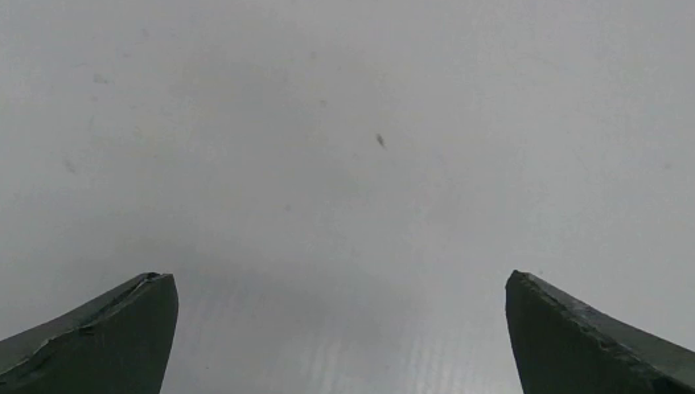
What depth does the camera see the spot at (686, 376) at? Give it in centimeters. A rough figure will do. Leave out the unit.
8
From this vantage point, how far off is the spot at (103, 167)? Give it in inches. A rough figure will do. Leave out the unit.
9
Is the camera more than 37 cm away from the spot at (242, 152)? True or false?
False.
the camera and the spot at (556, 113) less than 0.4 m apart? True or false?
True.
